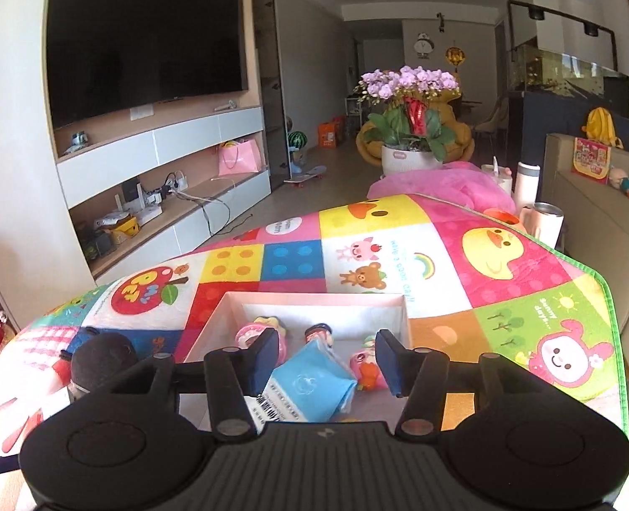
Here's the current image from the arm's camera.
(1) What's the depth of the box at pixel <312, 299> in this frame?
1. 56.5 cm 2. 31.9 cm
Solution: 2.
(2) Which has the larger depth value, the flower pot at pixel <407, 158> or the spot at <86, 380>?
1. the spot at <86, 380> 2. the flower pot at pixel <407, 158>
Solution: 2.
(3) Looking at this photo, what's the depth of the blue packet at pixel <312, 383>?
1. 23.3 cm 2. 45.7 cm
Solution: 1.
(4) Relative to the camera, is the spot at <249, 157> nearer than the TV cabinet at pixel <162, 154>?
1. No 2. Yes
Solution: 1.
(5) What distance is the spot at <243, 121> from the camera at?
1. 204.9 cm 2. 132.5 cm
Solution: 1.
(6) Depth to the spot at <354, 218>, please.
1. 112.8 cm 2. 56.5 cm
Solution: 2.
